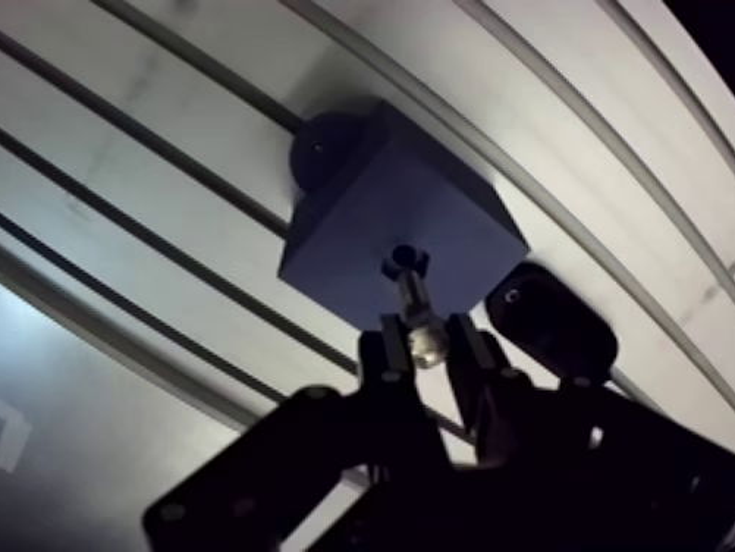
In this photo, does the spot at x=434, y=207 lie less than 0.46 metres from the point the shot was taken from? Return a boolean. True
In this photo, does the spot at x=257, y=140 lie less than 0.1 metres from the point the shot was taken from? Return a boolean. False
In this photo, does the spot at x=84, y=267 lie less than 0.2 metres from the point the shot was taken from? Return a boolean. False
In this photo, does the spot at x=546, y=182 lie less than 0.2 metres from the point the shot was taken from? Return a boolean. False
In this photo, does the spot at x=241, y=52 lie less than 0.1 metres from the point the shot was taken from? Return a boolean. False
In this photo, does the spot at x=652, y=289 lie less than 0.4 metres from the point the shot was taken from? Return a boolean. True
